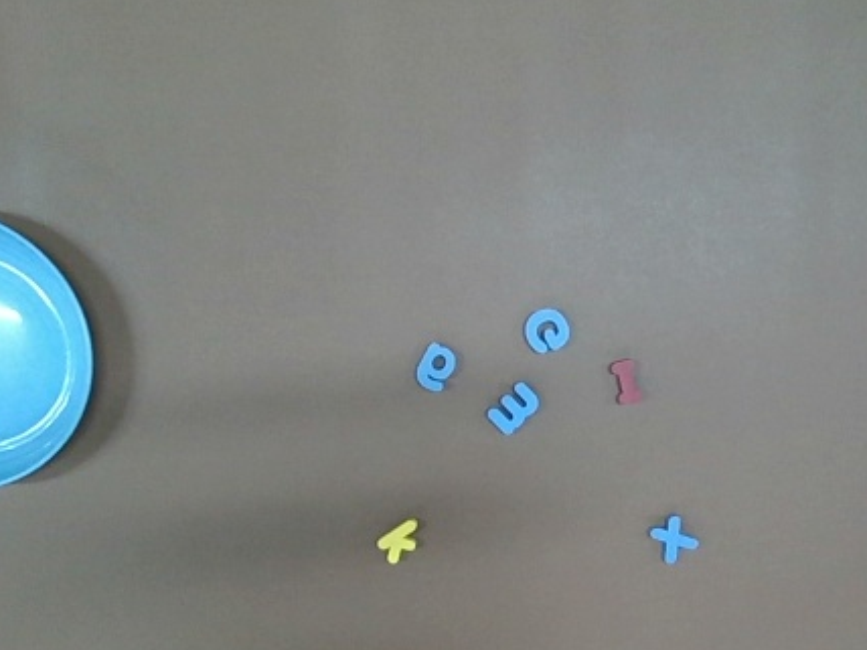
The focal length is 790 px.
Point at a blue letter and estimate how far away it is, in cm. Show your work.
Position in the image: (519, 410)
Opposite edges: (495, 426), (534, 390)
Size in pixels = √((534 − 495)² + (426 − 390)²) = 53 px
True size ≈ 3.9 cm
Distance = focal length × true size / size in pixels = 790 × 3.9 / 53 = 58.1 cm
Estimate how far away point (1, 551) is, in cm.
58.8
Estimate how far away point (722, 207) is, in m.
0.566
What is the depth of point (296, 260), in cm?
56.2
